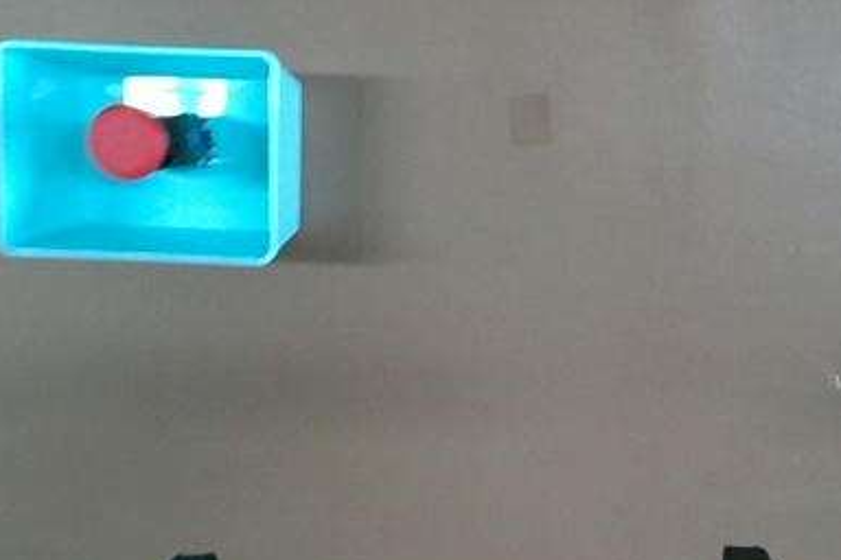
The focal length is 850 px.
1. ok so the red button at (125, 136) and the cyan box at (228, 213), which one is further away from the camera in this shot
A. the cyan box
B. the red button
A
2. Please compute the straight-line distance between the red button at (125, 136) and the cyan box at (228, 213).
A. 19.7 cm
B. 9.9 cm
B
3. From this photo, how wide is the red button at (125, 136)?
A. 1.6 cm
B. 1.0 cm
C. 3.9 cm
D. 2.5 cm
C
